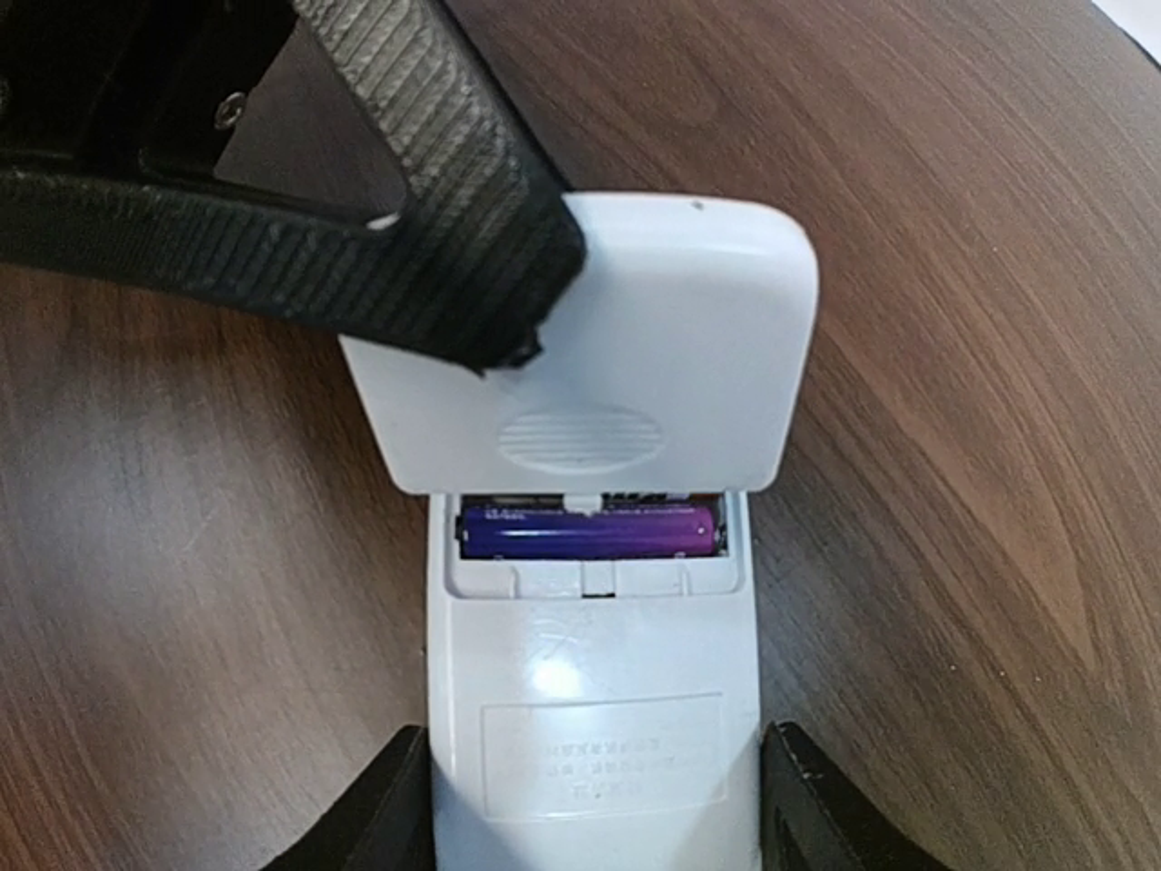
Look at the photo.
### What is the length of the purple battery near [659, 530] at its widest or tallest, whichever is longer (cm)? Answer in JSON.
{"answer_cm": 4.1}

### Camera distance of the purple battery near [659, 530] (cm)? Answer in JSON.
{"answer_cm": 9.9}

